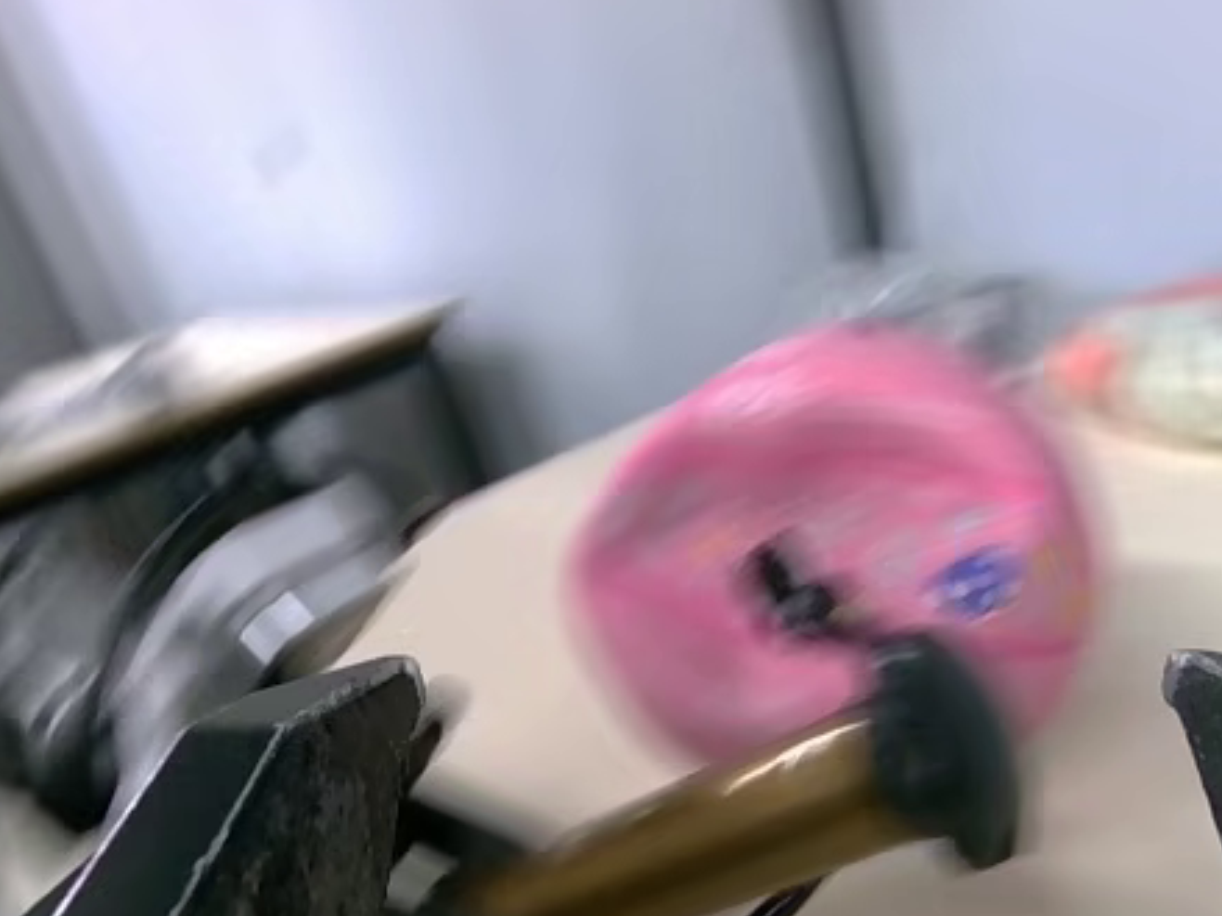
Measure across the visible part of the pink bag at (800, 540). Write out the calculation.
Actual span ≈ 16.4 cm
Opposite edges: (573, 562), (1077, 514)
Span in the image = √((1077 − 573)² + (562 − 514)²) = 506 px
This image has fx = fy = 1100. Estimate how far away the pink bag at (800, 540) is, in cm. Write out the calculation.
Depth = focal length × actual span ÷ span in the image = 1100 × 16.4 ÷ 506 = 35.7 cm
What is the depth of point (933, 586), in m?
0.320
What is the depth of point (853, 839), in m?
0.209
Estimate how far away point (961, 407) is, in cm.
32.8
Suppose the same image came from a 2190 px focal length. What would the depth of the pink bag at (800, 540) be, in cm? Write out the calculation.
Depth = focal length × actual span ÷ span in the image = 2190 × 16.4 ÷ 506 = 71.0 cm
